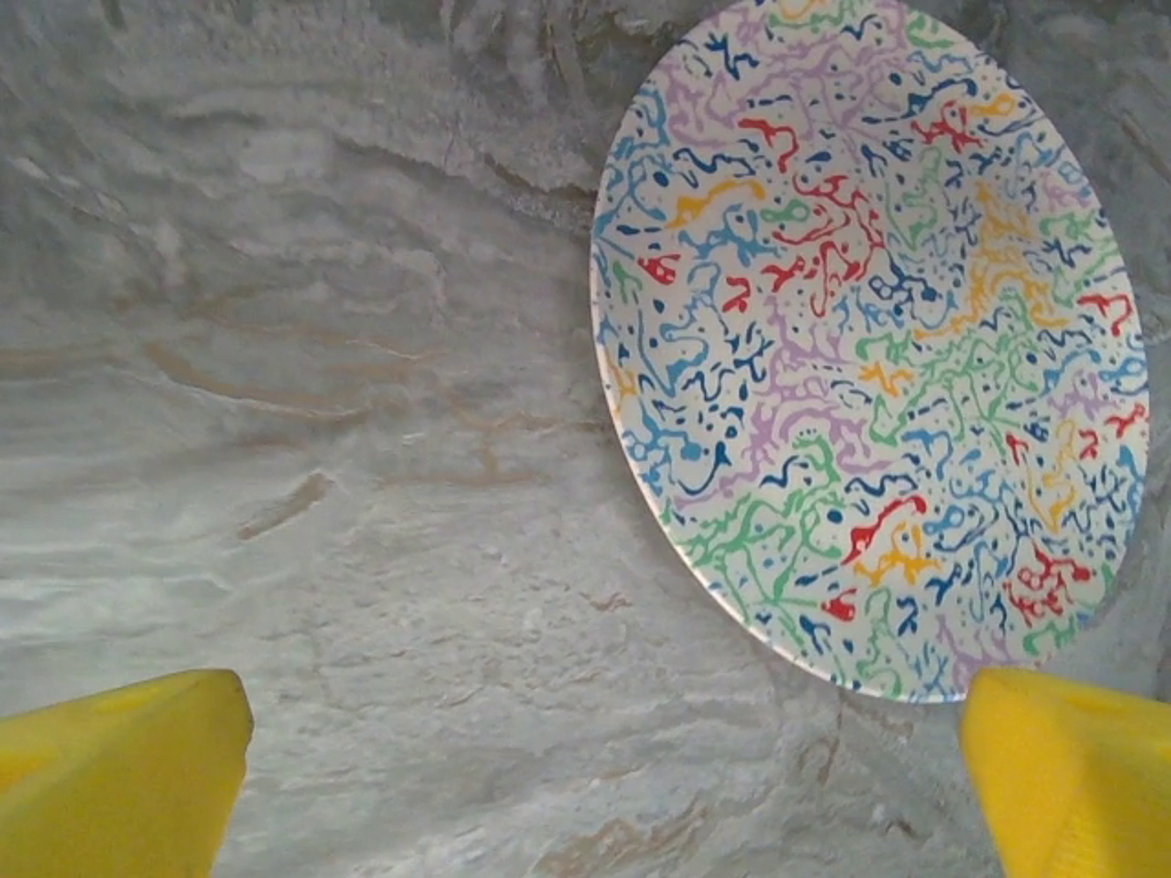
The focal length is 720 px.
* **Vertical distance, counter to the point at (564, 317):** 0 cm
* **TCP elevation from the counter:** 10 cm
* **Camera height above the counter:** 19 cm
